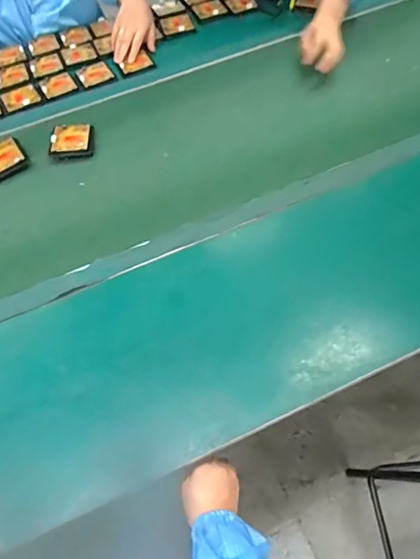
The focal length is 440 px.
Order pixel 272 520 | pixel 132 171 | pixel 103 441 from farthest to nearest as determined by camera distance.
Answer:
pixel 272 520
pixel 132 171
pixel 103 441

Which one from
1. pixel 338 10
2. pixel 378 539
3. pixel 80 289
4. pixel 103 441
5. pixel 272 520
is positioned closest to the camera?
pixel 103 441

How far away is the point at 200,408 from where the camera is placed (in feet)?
2.111

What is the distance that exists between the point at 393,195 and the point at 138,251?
44.3 centimetres

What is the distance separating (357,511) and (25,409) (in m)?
0.870

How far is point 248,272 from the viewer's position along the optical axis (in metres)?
0.698

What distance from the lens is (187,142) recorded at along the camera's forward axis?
2.771 ft

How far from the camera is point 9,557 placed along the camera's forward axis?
44.65 inches

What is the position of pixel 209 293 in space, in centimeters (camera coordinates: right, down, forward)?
(-0.1, 2.3, 67.9)

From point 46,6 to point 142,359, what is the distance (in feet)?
3.045

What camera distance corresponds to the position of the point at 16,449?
58.2 centimetres

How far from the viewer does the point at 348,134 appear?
2.861 ft

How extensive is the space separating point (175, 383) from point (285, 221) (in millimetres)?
321

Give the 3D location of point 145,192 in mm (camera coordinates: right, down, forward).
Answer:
(-115, -154, 779)

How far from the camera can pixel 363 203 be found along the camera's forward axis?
747 mm

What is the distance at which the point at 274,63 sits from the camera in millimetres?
955

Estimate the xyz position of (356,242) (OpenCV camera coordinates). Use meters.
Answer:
(0.243, -0.062, 0.724)

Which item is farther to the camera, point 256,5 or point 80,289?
point 256,5

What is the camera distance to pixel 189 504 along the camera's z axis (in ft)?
1.789

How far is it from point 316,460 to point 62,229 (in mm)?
868

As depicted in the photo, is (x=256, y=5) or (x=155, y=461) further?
(x=256, y=5)

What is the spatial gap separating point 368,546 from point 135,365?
826 mm

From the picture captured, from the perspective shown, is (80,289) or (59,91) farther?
(59,91)
